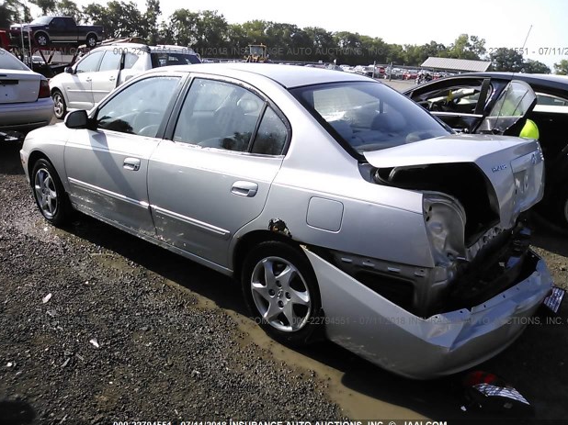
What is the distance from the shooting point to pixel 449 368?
2.24 metres

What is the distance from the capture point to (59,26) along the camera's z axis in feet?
82.8

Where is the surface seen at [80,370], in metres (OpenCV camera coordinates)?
(-1.15, 0.89, 2.60)

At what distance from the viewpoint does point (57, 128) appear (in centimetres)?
445

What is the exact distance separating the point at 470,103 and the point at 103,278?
528cm

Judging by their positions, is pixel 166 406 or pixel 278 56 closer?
pixel 166 406

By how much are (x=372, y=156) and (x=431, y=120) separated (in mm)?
1197

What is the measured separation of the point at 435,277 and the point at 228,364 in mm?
1295

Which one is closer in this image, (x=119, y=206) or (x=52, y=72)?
(x=119, y=206)

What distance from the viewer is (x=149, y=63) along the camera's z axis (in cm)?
874

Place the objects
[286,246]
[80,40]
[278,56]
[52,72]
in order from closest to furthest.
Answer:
[286,246]
[52,72]
[80,40]
[278,56]

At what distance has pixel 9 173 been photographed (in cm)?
662

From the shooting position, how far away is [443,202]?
220 cm

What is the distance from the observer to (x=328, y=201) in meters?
2.41

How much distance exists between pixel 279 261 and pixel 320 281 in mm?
327

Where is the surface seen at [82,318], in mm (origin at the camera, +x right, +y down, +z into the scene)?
(-1363, 714, 3109)

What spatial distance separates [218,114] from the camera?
125 inches

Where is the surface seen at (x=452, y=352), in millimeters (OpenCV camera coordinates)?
(799, 666, 2175)

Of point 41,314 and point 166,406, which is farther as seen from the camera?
point 41,314

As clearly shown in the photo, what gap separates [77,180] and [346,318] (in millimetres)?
2900

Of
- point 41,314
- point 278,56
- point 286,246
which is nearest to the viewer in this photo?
point 286,246

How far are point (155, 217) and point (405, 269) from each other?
200 centimetres

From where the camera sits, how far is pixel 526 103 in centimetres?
387
